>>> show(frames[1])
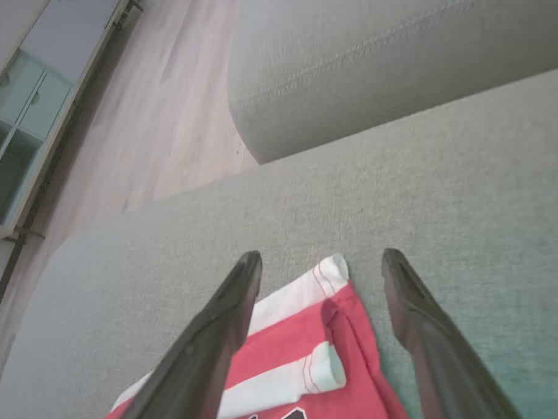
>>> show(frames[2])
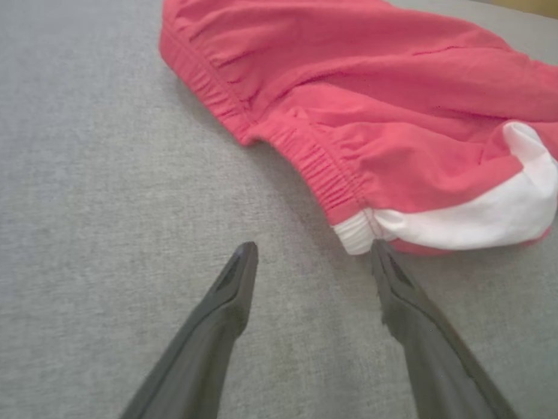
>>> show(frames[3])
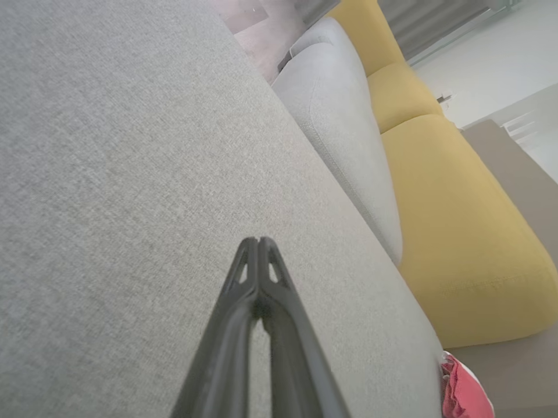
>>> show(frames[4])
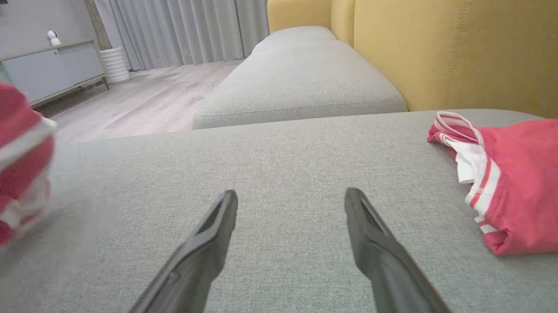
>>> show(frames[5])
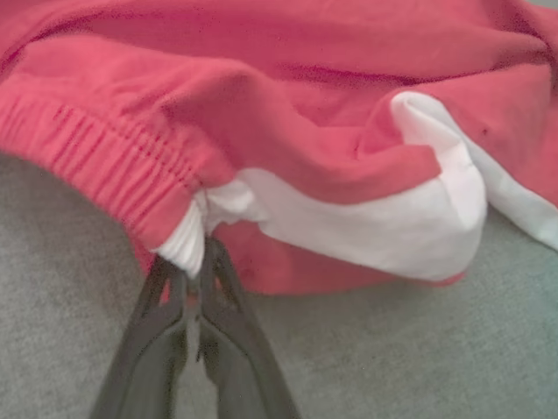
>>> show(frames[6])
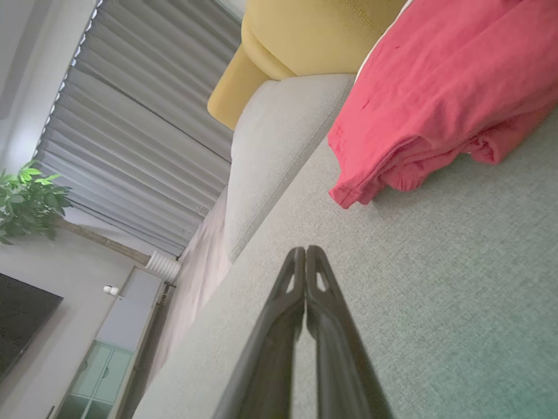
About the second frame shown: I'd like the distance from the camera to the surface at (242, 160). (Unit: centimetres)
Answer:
16.2 cm
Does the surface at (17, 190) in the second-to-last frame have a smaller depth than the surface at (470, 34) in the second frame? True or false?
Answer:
true
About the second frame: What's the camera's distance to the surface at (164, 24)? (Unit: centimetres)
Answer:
16.7 cm
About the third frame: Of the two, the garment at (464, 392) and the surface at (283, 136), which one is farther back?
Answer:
the garment at (464, 392)
